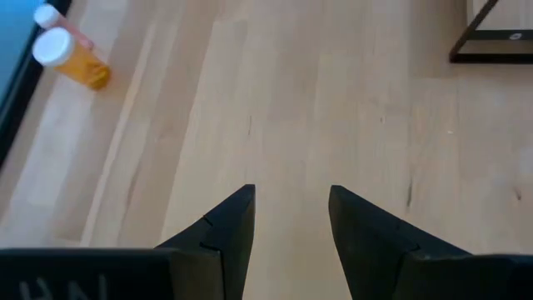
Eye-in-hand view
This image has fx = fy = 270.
Robot, how far forward along the gripper's pointing direction is the smaller bottle at (49, 14) from your fingertips? A rough figure will do.

254 mm.

From the wrist camera view, how far is the orange bottle at (71, 60) from the fingertips? A rough figure will do.

323 mm.

Would you say the smaller bottle at (49, 14) is left or right of the gripper?

Left.

In the tool frame, what's the up/down move from the current aim to the smaller bottle at (49, 14)? A rough figure will do.

101 mm up.

